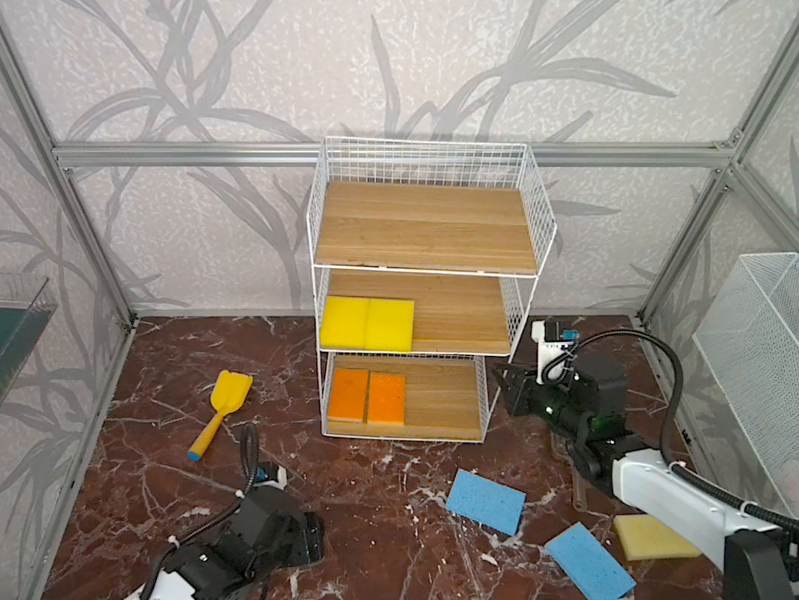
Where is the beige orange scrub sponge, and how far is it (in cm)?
(346, 399), 106.0 cm
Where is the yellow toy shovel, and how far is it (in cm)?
(228, 394), 109.0 cm
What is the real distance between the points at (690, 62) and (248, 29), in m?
0.699
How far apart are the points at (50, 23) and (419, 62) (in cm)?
56.1
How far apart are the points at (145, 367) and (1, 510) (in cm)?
37.7
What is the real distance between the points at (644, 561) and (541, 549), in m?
0.165
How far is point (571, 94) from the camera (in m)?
0.913
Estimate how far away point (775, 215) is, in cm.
86.7
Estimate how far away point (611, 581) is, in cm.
85.4
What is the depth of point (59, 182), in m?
0.980
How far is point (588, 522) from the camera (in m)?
0.924
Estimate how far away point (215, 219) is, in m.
1.091
